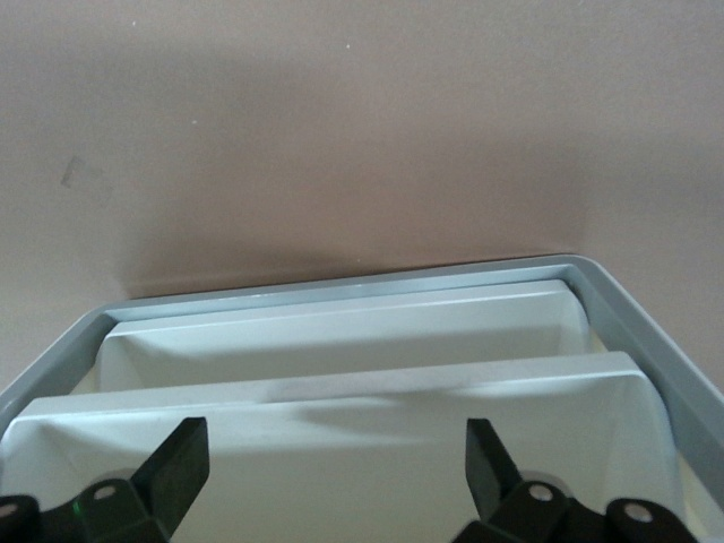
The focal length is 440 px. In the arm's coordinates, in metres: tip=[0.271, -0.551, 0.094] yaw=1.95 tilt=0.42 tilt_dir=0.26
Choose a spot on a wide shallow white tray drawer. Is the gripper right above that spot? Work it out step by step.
Wide shallow white tray drawer: at (341, 386)
Where the gripper would land: (340, 422)
Gap right in the image ~ 0.000 m
Gap up in the image ~ 0.014 m
Image right, in the arm's axes = (cos(yaw), sin(yaw)) = (cos(1.95), sin(1.95)) = (-0.370, 0.929)
Image up, in the arm's axes = (-sin(yaw), cos(yaw)) = (-0.929, -0.370)
Move = gap right * image right + gap up * image up = 0.000 * (-0.370, 0.929) + 0.014 * (-0.929, -0.370) = (-0.013, -0.005) m
Goal = tip + move = (0.271, -0.551) + (-0.013, -0.005) = (0.258, -0.556) m
Distance to move = sqrt((-0.013)**2 + (-0.005)**2) = 0.014 m
Lined up (within 0.02 m)? 0.014 < 0.02, so yes
